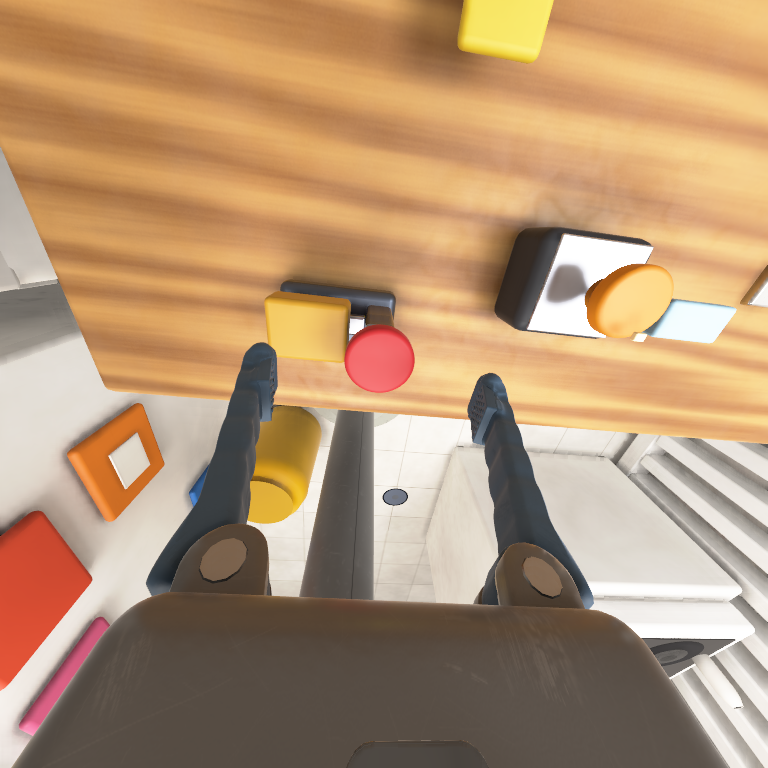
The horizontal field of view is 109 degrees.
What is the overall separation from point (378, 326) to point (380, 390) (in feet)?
0.160

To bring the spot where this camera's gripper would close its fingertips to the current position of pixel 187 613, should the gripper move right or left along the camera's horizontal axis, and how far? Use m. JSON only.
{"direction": "left", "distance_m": 0.028}

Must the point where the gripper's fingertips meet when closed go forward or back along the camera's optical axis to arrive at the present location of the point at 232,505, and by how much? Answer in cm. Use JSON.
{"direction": "back", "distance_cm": 10.1}

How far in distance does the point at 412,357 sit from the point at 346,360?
0.048 m

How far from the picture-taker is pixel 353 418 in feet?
3.139

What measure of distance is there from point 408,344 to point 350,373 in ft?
0.155

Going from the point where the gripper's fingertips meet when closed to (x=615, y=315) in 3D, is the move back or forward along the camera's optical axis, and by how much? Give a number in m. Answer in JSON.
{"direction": "forward", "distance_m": 0.019}

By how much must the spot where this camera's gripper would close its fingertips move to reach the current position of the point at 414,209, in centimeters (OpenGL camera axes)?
(3.3, 16.6, -8.6)

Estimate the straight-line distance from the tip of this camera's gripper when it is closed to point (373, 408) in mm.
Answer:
200

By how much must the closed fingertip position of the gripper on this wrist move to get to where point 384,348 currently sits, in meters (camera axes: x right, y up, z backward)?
(0.004, 0.022, -0.015)

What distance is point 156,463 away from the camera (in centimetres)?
87.3

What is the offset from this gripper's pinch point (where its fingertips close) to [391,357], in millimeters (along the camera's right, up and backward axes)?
(9, 16, -18)

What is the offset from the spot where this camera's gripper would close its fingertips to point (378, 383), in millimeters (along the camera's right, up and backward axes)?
(0, -2, -28)

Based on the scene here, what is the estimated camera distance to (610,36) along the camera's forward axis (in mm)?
211

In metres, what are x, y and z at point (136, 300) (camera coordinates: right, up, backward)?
(-0.269, 0.091, -0.296)

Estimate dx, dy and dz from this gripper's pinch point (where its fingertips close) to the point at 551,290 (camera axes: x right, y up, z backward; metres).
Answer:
(0.150, 0.079, -0.060)

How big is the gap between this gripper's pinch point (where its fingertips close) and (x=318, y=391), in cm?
19.9

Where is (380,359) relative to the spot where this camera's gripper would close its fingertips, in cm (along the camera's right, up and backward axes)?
(0.1, 1.5, -1.9)

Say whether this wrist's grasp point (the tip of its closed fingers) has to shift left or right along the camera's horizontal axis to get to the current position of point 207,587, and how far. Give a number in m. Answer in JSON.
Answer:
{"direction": "left", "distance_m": 0.032}

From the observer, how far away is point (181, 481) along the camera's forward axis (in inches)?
41.62
